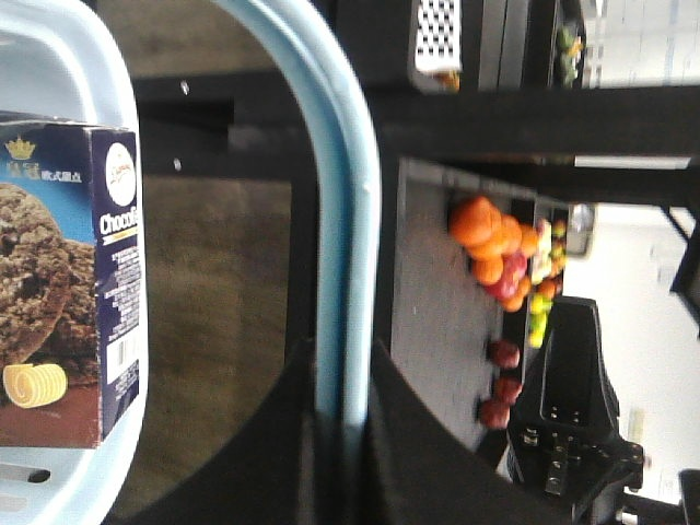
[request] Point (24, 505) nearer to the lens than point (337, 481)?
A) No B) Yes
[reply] A) No
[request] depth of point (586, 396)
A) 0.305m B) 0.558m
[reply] A) 0.305m
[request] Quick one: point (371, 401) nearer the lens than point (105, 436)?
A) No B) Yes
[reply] B) Yes
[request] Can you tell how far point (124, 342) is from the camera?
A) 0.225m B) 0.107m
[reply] A) 0.225m
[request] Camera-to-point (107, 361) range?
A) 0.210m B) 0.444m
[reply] A) 0.210m
